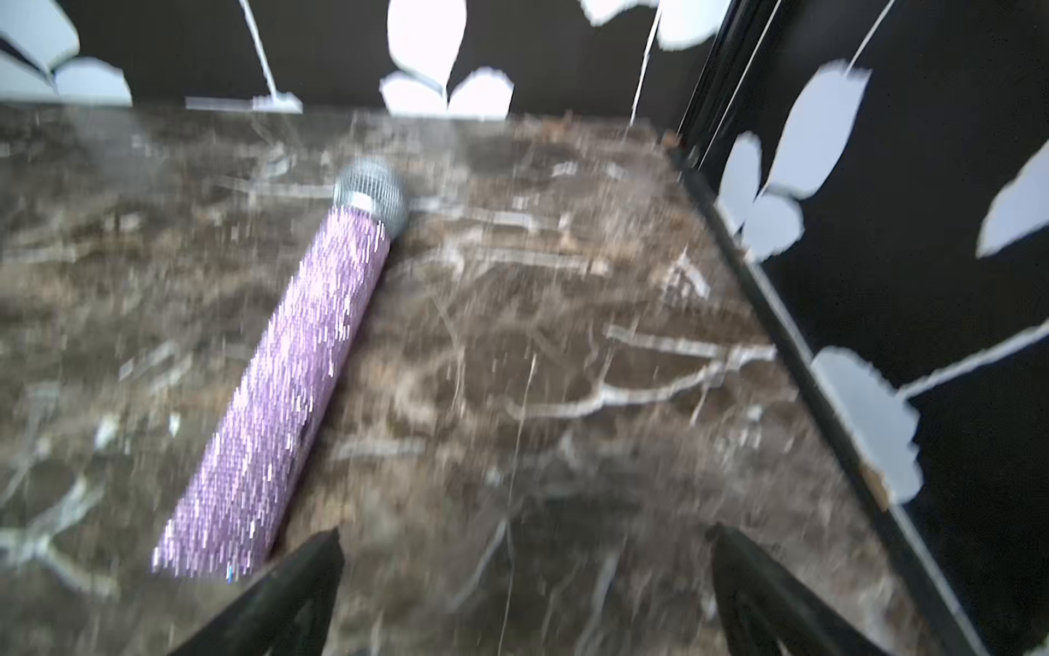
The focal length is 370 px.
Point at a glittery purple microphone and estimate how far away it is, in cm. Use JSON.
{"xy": [220, 531], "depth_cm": 13.9}
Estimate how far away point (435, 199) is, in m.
0.314
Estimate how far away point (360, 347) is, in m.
0.225
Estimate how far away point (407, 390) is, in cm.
21.2
